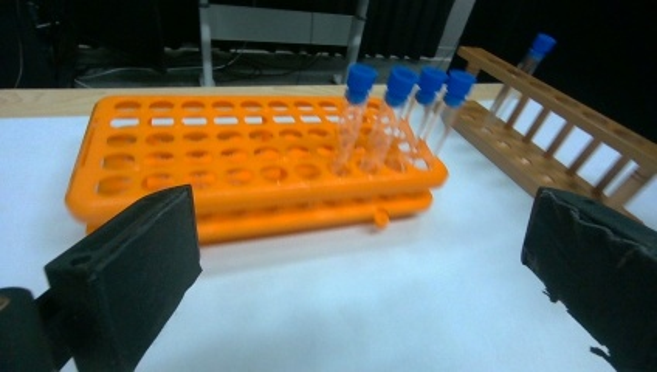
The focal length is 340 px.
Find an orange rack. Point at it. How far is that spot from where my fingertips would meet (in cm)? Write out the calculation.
Where the fingertips would meet: pixel (357, 208), depth: about 11.4 cm
Orange rack: pixel (242, 146), depth: about 23.3 cm
Forward = object depth - fingertip depth = 23.3 - 11.4 = 11.9 cm
Right of the fingertips: about -6.9 cm
Down from the fingertips: about -3.5 cm
Total distance = sqrt(forward^2 + right^2 + down^2) = sqrt(11.9^2 + (-6.9)^2 + (-3.5)^2) = 14.2 cm
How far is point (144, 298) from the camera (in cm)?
6.6
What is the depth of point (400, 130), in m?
0.222
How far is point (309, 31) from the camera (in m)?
1.696
